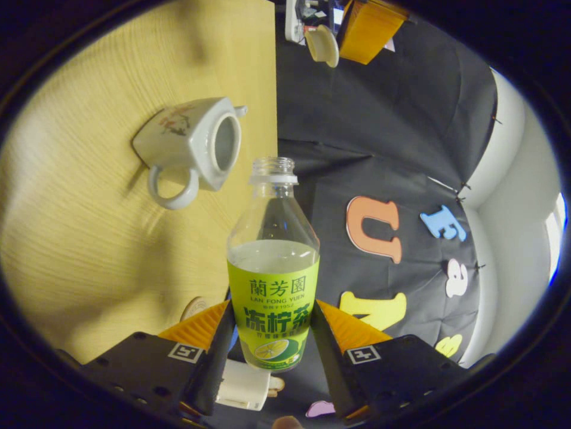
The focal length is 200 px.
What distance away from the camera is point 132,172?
0.114 metres

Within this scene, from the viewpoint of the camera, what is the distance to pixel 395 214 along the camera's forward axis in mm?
832

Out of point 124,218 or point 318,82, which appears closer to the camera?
point 124,218

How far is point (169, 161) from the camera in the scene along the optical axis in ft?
0.353

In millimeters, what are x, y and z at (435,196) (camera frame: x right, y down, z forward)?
(1020, -144, 1002)

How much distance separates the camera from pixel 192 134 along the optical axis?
0.092 m

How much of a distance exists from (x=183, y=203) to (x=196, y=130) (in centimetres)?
5.0

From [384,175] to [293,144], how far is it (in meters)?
0.549

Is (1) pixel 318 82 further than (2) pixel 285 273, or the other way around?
(1) pixel 318 82

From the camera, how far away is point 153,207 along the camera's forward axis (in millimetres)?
153

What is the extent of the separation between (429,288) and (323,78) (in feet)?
4.250

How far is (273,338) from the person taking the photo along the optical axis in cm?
10.1

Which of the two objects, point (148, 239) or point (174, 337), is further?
point (148, 239)

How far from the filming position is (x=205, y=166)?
111mm

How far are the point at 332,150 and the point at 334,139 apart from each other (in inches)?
2.91

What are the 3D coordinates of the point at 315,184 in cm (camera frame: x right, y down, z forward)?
(13.3, -15.1, 84.2)

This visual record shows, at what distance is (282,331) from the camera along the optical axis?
10.1 centimetres

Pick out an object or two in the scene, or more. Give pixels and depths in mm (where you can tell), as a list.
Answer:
- lid (324, 46)
- water bottle (273, 280)
- teapot (197, 144): 98 mm
- coaster (193, 309)
- table (89, 238)
